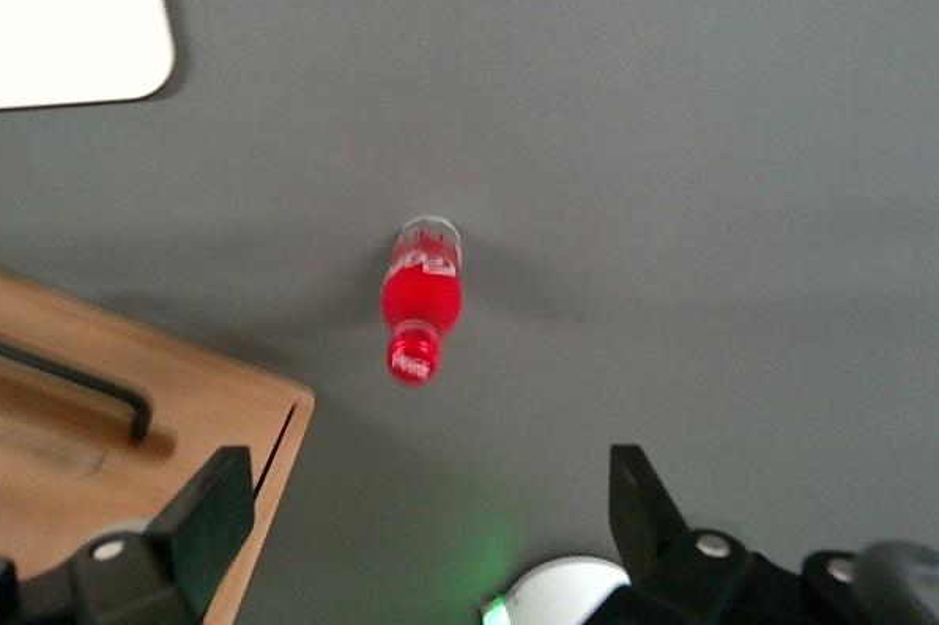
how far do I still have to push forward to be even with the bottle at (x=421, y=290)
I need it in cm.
The bottle at (x=421, y=290) is 22.4 cm ahead.
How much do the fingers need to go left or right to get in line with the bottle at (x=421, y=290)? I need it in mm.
It's 17 mm left.
